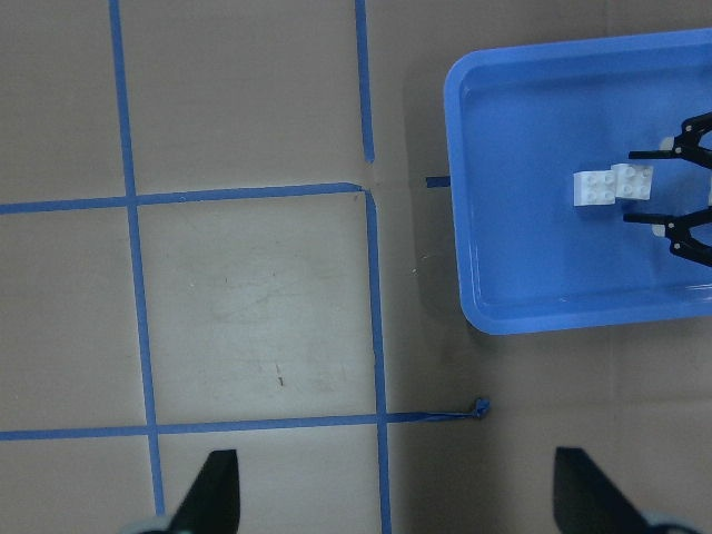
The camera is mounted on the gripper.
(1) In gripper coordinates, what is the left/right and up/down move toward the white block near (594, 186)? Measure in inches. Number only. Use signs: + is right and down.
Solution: [8, -4]
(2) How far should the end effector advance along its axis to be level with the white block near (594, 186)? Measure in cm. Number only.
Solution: 34
